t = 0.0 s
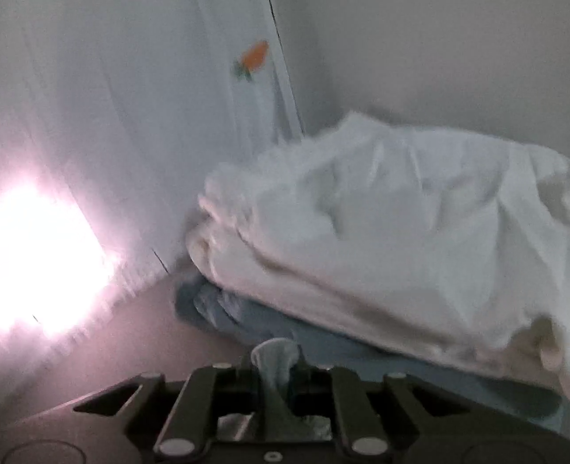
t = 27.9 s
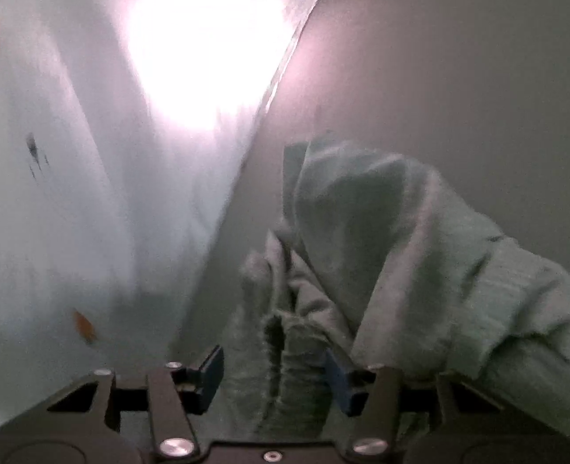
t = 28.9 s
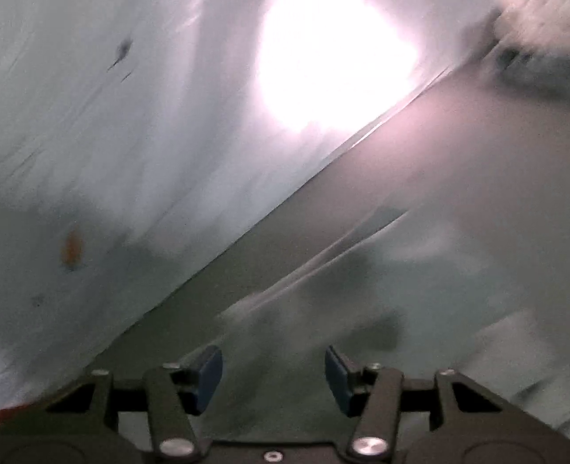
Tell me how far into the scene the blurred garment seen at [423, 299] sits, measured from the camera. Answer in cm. 22.4 cm
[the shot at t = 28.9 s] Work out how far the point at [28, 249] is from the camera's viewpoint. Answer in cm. 40.7 cm
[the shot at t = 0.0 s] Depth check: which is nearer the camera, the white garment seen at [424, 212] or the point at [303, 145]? the white garment seen at [424, 212]
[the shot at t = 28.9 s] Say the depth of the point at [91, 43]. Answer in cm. 30.9 cm
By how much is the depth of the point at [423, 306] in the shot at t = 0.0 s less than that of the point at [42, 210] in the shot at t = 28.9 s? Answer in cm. 24.0 cm
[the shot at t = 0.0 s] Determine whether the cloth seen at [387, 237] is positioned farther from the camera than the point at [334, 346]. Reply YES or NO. NO
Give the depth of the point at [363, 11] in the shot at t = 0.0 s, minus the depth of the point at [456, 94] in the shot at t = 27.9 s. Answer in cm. 20.1 cm
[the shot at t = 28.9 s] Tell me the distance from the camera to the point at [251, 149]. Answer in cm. 43.7 cm
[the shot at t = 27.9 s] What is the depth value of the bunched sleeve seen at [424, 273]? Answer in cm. 11.3 cm
